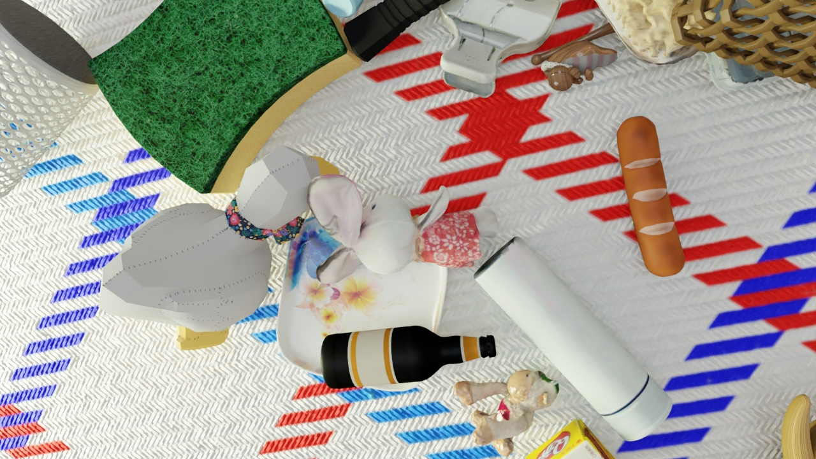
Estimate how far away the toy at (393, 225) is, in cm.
59.4
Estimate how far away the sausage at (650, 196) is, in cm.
59.3
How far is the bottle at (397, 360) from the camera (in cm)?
62.2
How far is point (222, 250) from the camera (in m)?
0.530
